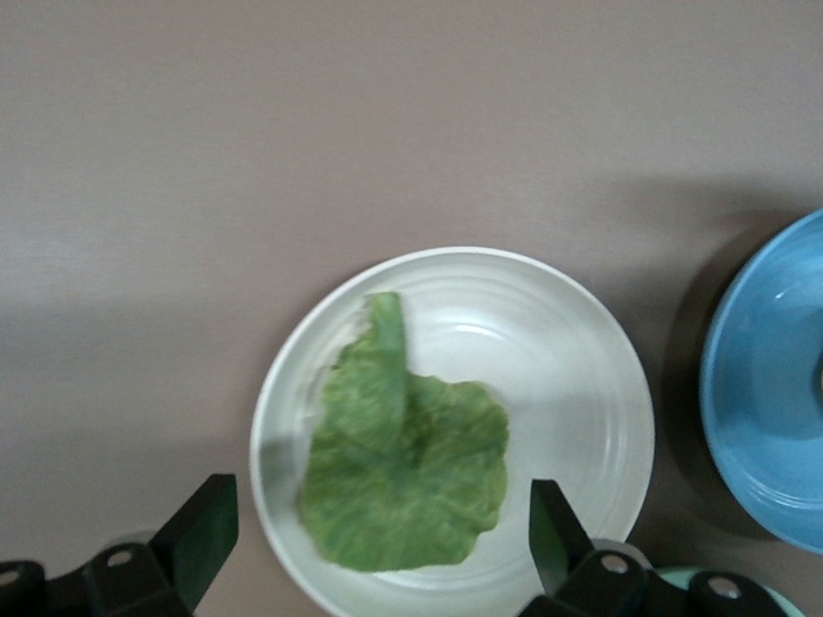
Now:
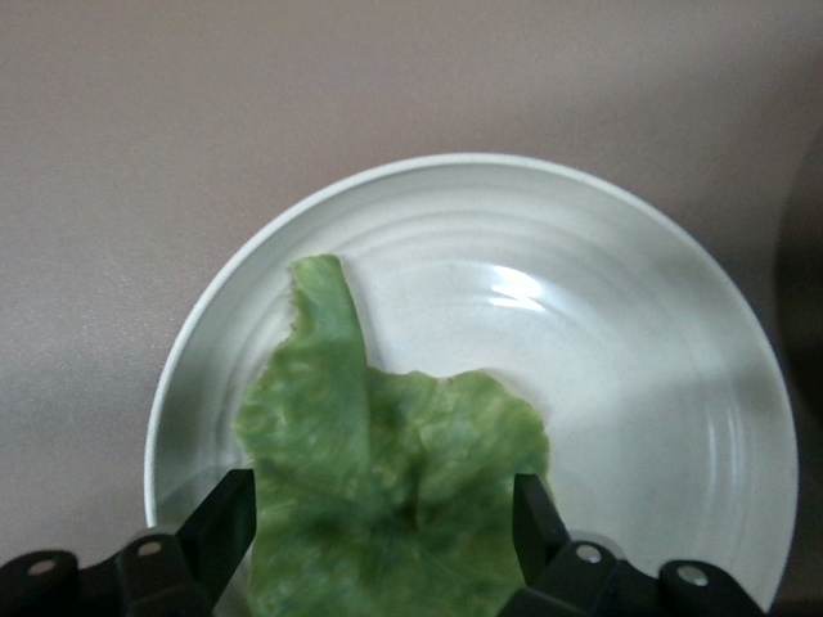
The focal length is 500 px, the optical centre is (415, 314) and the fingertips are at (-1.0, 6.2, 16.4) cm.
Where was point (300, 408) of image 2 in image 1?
[365, 390]
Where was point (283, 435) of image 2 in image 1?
[352, 405]
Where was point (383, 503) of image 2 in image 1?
[400, 458]
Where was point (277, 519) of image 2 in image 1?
[324, 460]
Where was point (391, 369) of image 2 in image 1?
[418, 372]
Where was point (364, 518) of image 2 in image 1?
[387, 466]
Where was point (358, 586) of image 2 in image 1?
[377, 507]
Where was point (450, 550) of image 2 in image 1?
[438, 493]
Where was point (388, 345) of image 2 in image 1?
[419, 356]
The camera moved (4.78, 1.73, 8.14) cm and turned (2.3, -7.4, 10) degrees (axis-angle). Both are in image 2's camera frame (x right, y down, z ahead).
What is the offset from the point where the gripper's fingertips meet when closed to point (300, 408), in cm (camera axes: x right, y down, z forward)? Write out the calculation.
Match in image 1: (365, 390)
Lens distortion: small
With the camera's turn undone = (365, 390) rotated by (-2.3, 7.4, -10) degrees = (445, 412)
Shift in x = 445 - 300 = 145 px
Pixels from centre = 445 - 415 = 30 px
Depth = (focal length · move right - pixels from centre · move ahead) / shift = (500 · 4.78 - 30 · 8.14) / 145 = (2390 - 244.2) / 145 = 2145.8 / 145 = 14.8 cm
Right of the camera = (x - centre x) · depth / focal length = (300 - 415) · 14.8 / 500 = -3.4 cm
Down from the camera = (y - centre y) · depth / focal length = (408 - 314) · 14.8 / 500 = 2.8 cm
Offset = (right, down, depth) - fingertips = (-3.4, 2.8, 14.8) - (-1.0, 6.2, 16.4) = (-2.4, -3.4, -1.6) cm
Between the fingers? no
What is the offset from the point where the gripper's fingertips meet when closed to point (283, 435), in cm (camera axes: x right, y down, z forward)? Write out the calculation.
Match in image 1: (352, 405)
Lens distortion: small
With the camera's turn undone = (352, 405) rotated by (-2.3, 7.4, -10) degrees = (435, 429)
Shift in x = 435 - 283 = 152 px
Pixels from centre = 435 - 415 = 20 px
Depth = (focal length · move right - pixels from centre · move ahead) / shift = (500 · 4.78 - 20 · 8.14) / 152 = (2390 - 162.8) / 152 = 2227.2 / 152 = 14.7 cm
Right of the camera = (x - centre x) · depth / focal length = (283 - 415) · 14.7 / 500 = -3.9 cm
Down from the camera = (y - centre y) · depth / focal length = (435 - 314) · 14.7 / 500 = 3.6 cm
Offset = (right, down, depth) - fingertips = (-3.9, 3.6, 14.7) - (-1.0, 6.2, 16.4) = (-2.9, -2.6, -1.7) cm
Between the fingers? no
